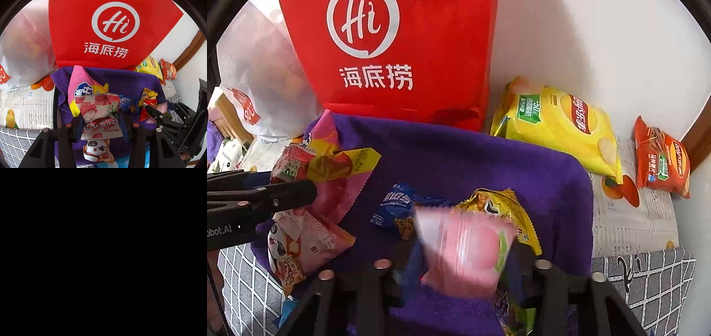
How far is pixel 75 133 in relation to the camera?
0.214 feet

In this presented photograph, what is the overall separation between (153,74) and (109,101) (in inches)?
10.48

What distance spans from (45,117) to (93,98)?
13.8 cm

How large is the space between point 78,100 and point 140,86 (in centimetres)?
21.7

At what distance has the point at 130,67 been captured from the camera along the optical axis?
20.8 cm

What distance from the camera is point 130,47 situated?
14.5cm

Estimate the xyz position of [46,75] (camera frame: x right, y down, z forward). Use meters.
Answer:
(-0.152, -0.040, 0.178)

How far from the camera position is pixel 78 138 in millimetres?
64

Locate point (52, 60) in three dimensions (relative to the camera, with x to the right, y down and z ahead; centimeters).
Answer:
(-13.2, -7.8, 17.4)

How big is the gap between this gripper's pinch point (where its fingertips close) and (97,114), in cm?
3.8

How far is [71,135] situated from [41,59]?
0.570 feet

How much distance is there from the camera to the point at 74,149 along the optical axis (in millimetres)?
124

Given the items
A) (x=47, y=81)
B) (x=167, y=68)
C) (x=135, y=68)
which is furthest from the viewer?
(x=167, y=68)

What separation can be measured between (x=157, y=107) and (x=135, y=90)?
88 millimetres

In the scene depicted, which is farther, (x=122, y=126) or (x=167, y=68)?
(x=167, y=68)

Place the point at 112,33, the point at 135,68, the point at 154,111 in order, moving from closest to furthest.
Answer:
the point at 112,33
the point at 154,111
the point at 135,68

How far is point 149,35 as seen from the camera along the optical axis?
0.111 m

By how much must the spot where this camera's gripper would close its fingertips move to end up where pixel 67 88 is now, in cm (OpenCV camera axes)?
(-7.1, -3.7, 2.3)

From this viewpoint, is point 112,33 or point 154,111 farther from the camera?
point 154,111

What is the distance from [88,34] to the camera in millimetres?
112

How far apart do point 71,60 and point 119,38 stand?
11.5cm

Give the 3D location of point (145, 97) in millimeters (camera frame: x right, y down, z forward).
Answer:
(118, 21, 195)

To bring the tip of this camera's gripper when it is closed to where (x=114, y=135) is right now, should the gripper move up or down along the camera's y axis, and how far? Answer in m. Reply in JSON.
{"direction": "down", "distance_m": 0.032}

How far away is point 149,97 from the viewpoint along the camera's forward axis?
0.591 feet

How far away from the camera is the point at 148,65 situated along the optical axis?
0.250m

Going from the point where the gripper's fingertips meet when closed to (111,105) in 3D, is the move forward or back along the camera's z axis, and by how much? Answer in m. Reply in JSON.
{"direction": "back", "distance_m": 0.035}

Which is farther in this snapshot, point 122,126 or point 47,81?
point 47,81
